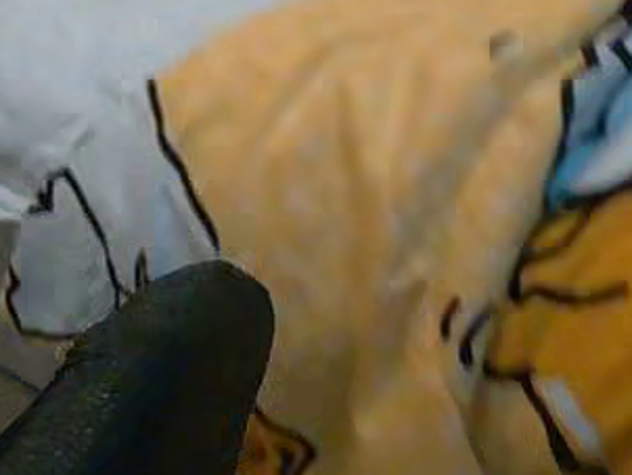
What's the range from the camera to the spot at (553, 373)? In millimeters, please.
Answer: 322 mm
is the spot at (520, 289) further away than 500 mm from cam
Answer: No
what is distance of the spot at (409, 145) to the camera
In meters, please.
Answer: 0.37 m
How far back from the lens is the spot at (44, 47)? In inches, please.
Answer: 24 in
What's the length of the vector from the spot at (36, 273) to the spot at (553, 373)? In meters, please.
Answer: 0.33 m
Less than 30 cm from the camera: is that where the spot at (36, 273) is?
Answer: No
